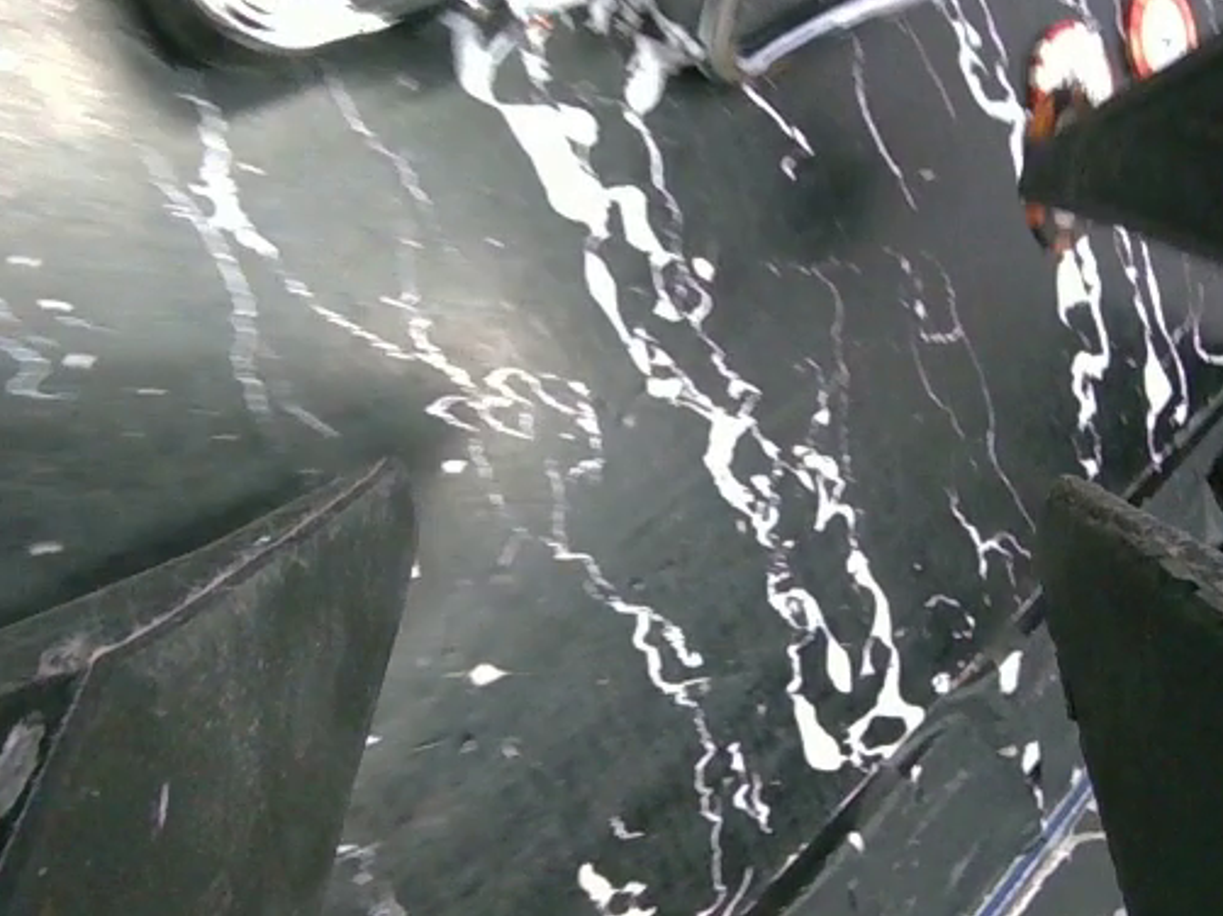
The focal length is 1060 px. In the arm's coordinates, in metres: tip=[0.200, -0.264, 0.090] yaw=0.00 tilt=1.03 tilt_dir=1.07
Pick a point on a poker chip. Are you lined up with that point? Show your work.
Poker chip: pixel (1158, 13)
Spot straight below the gripper: (479, 451)
Gap right in the image ~ 0.238 m
Gap up in the image ~ 0.131 m
Image right, in the arm's axes = (cos(yaw), sin(yaw)) = (cos(0.00), sin(0.00)) = (1.000, 0.000)
Image up, in the arm's axes = (-sin(yaw), cos(yaw)) = (0.000, 1.000)
Move = gap right * image right + gap up * image up = 0.238 * (1.000, 0.000) + 0.131 * (0.000, 1.000) = (0.238, 0.131) m
New position = tip + move = (0.200, -0.264) + (0.238, 0.131) = (0.438, -0.133) m
Length of the move = sqrt(0.238**2 + 0.131**2) = 0.272 m
Lined up (within 0.02 m)? 0.272 >= 0.02, so no
